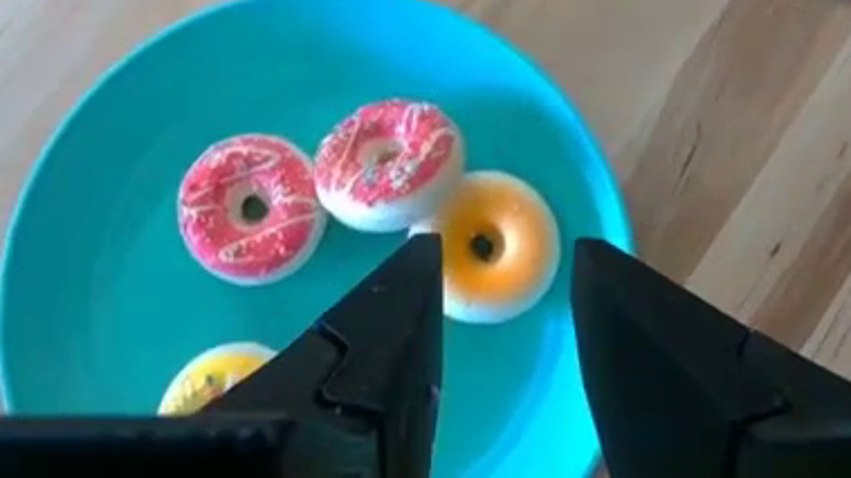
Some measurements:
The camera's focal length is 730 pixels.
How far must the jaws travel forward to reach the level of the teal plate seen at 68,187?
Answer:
5.3 in.
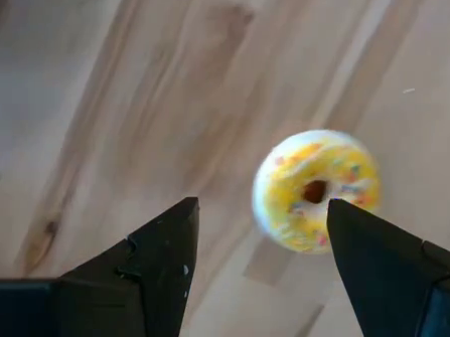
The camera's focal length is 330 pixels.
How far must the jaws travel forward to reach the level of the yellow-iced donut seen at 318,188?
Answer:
1.2 in.
